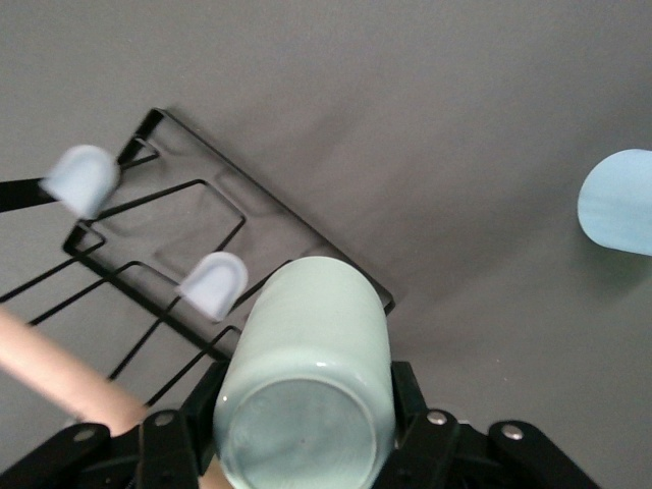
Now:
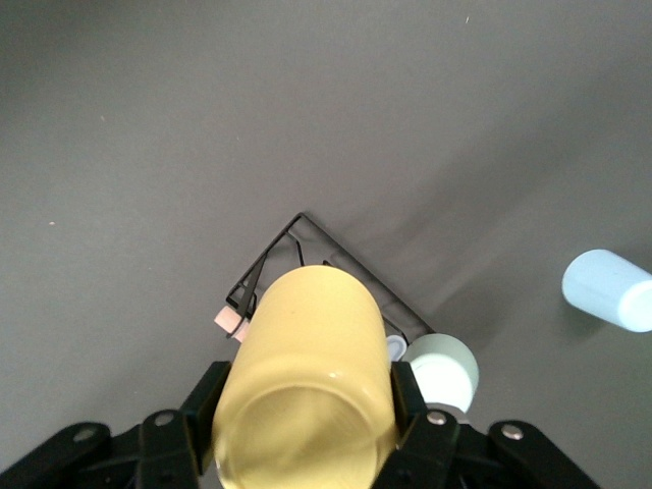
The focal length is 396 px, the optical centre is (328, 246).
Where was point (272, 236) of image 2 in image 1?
[124, 150]
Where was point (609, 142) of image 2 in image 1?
out of view
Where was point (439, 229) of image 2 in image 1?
[377, 127]
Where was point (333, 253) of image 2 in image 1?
[219, 171]
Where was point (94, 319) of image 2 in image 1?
out of view
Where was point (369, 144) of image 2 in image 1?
out of view
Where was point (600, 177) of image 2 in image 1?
[632, 29]
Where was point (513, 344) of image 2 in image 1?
[508, 306]
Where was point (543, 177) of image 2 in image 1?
[537, 34]
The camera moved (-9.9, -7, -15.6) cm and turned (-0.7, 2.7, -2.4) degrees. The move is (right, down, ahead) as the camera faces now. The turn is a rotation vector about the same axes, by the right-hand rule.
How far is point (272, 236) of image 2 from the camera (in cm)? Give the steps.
Same point in image 1: (124, 150)
Lens distortion: small
Corrected for the turn = (124, 150) rotated by (0.7, -2.7, 2.4) degrees = (104, 133)
Parallax in x = 104 − 272 = -168 px
Pixels from centre = 104 − 328 = -224 px
Depth = (focal length × move right − pixels from centre × move ahead) / parallax = (396 × (-9.9) − (-224) × (-15.6)) / (-168) = (-3920.4 − 3494.4) / (-168) = -7414.8 / (-168) = 44.1 cm
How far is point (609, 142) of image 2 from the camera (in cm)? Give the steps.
Same point in image 1: out of view, so can't triangulate
Depth by eye ≈ 43.1 cm
